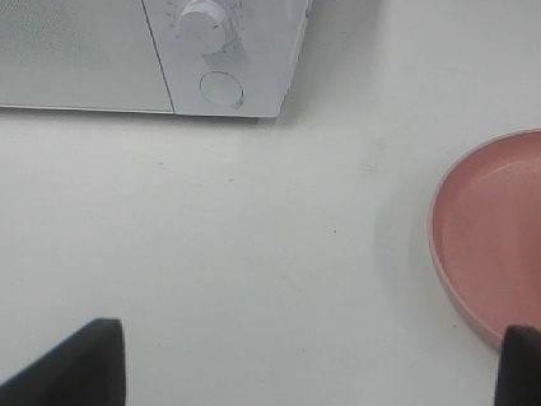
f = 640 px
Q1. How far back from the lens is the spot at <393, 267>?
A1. Around 43.1cm.

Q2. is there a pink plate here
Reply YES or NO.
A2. YES

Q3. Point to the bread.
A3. I can't see the bread here.

